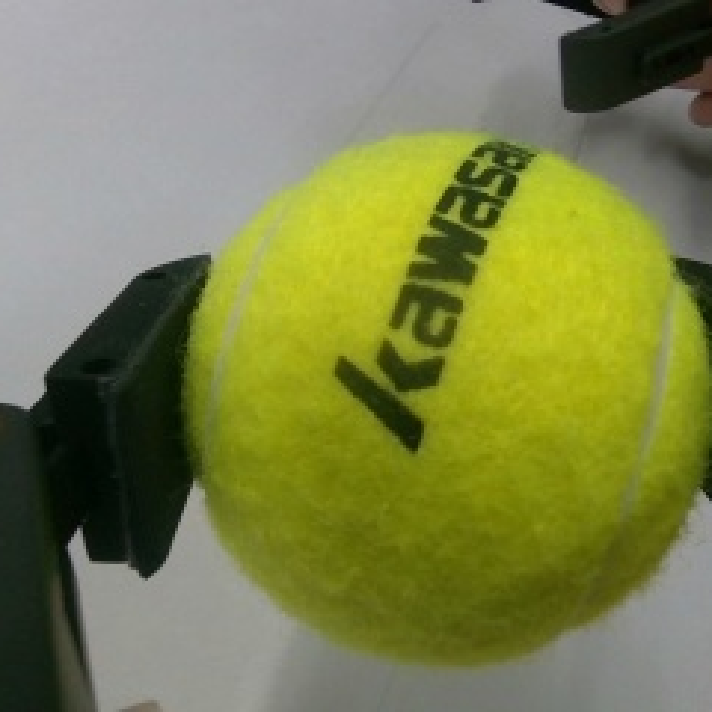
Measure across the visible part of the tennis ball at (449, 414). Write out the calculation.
Actual size ≈ 6.6 cm
Opposite edges: (449, 134), (449, 663)
Size in the image = 663 − 134 = 529 px
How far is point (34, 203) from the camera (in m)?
0.231
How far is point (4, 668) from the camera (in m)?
0.047
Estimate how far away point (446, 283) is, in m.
0.069
